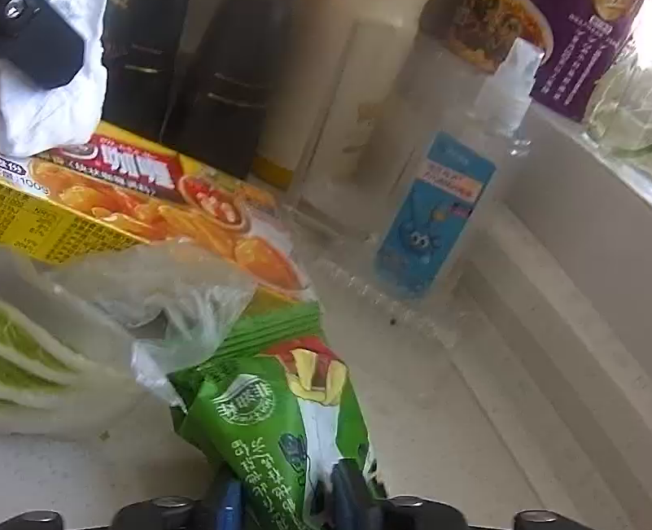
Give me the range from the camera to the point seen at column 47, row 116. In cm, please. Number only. 14.7
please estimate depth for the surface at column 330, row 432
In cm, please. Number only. 12.7
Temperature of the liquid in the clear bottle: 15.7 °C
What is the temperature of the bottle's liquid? 15.7 °C
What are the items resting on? They are on a pale, smooth countertop or ledge.
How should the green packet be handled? Grip gently, without crushing it.
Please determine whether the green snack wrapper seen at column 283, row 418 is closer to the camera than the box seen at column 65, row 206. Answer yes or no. Yes.
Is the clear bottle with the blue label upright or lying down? The clear bottle is standing upright.
